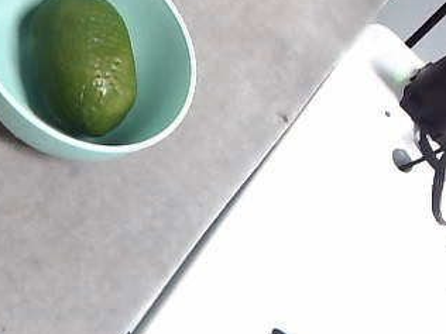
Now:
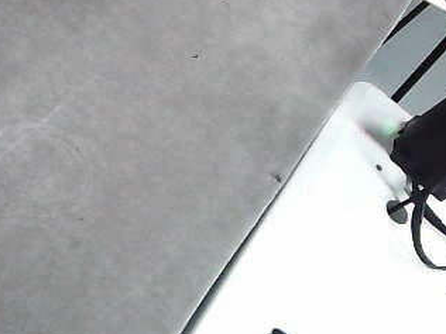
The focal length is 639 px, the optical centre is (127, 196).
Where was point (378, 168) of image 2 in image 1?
[387, 115]
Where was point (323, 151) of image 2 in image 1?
[333, 93]
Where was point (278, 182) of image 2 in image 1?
[285, 122]
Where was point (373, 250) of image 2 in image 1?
[375, 197]
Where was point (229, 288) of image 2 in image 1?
[228, 226]
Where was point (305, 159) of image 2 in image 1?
[313, 101]
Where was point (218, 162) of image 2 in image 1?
[224, 98]
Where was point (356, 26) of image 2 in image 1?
out of view
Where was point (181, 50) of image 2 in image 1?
out of view
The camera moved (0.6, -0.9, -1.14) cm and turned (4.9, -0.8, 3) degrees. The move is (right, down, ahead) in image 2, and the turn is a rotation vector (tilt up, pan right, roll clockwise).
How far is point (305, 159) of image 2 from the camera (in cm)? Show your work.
Match in image 1: (313, 101)
Lens distortion: small
Without the rotation = (313, 101) rotated by (-4.9, 0.8, -3) degrees = (317, 146)
Shift in y = 146 − 159 = -13 px
Pixels from centre = 146 − 196 = -50 px
Depth = (focal length × move down − pixels from centre × move ahead) ÷ shift = (639 × (-0.9) − (-50) × (-1.14)) ÷ (-13) = (-575.1 − 57) ÷ (-13) = -632.1 ÷ (-13) = 48.6 cm
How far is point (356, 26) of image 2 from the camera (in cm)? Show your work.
Match in image 1: out of view, so can't triangulate
Depth by eye ≈ 57.2 cm
